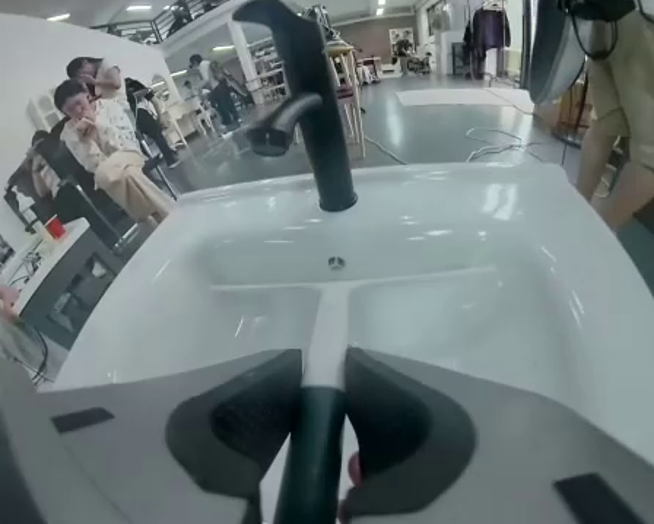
**Find the black metal faucet. Give the pixel, then the depth in cm. It may not be in the frame, in which case answer "can't see it".**
(314, 117), 18 cm

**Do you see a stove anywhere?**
no

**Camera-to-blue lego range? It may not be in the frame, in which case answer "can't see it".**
can't see it

**Find the depth of the surface at (289, 38).**
13 cm

